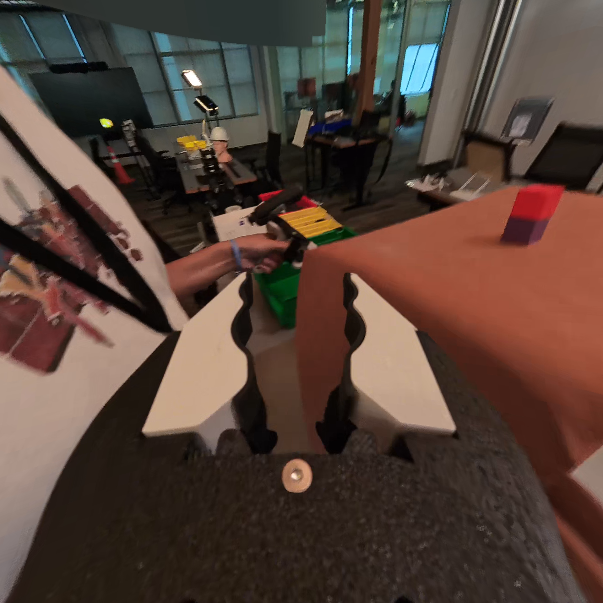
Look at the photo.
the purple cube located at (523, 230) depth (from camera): 253 millimeters
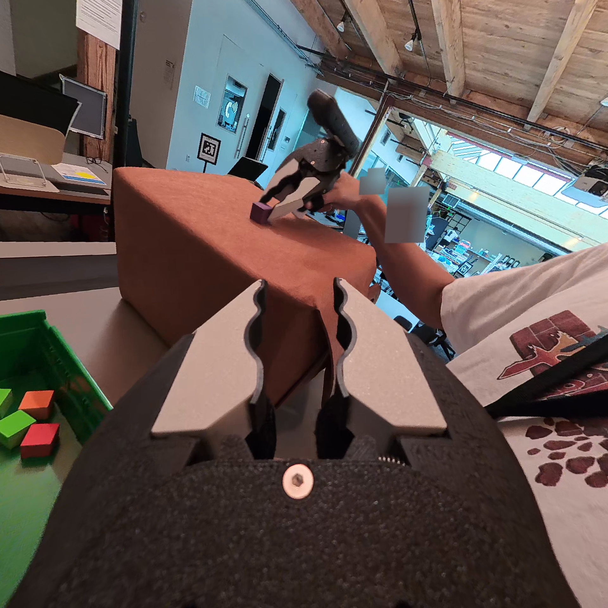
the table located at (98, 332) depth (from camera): 460 millimeters
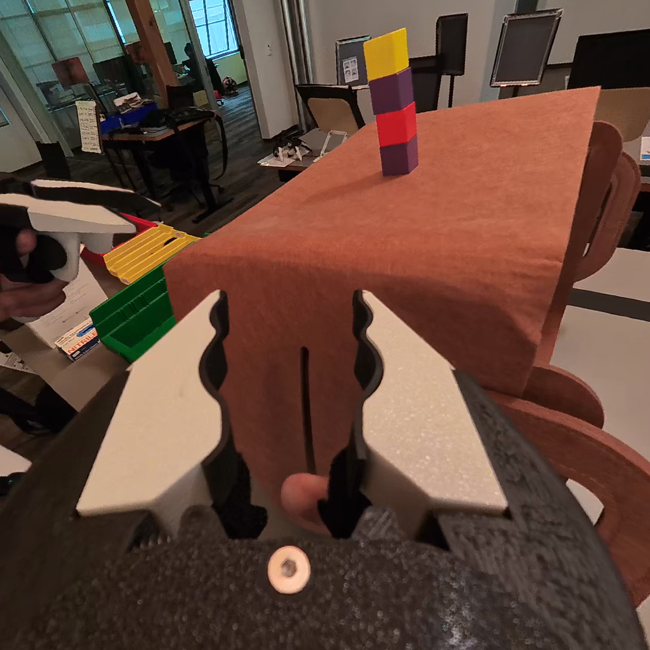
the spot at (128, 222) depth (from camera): 240 millimeters
